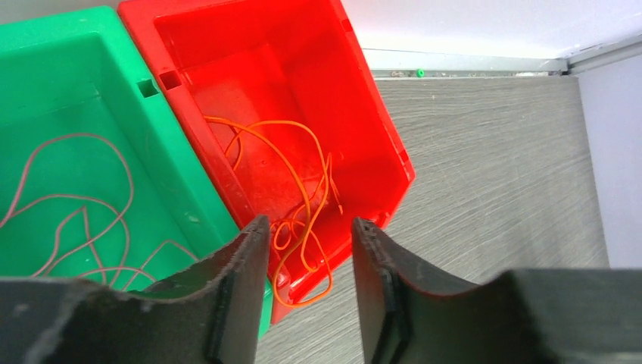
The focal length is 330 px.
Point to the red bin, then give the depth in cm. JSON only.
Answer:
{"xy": [379, 145], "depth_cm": 21.6}

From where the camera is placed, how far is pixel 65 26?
0.389ft

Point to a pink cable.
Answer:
(83,220)

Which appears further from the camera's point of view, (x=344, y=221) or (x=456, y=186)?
(x=456, y=186)

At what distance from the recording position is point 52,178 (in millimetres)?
169

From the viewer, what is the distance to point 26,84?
131mm

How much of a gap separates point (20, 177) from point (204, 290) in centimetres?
16.3

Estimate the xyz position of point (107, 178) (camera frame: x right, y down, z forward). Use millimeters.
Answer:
(-121, -2, 184)

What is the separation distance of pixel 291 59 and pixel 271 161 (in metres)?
0.075

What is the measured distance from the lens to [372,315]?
0.087 m

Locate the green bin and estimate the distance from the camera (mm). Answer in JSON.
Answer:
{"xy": [91, 84], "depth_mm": 163}

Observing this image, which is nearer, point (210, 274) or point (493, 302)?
point (493, 302)

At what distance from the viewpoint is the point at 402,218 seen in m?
0.319

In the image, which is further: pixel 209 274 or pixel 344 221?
pixel 344 221

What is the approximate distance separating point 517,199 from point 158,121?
1.511 ft

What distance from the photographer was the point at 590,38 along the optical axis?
19.45 inches

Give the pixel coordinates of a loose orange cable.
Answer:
(306, 203)

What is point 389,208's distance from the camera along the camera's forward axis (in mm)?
233

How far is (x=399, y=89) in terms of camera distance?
33.1 cm

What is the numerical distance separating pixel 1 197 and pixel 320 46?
18.8cm

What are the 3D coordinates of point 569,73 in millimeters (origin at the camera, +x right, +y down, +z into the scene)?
(488, -213, 635)
